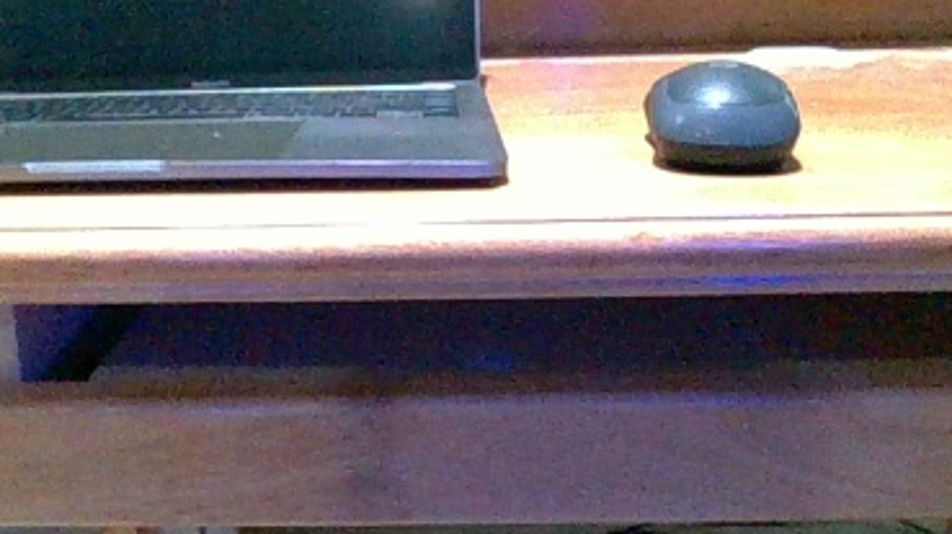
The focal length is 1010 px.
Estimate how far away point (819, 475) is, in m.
0.345
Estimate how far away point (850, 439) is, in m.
0.349
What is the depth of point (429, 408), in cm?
36.7
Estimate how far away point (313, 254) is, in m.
0.340
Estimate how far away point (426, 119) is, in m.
0.485
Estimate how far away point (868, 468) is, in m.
0.334
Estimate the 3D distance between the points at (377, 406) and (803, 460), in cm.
14.5
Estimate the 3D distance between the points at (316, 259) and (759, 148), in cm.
19.0
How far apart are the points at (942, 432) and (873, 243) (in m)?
0.077
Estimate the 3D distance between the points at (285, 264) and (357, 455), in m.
0.078
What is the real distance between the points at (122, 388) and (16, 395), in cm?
4.0
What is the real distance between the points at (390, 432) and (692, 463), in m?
0.104
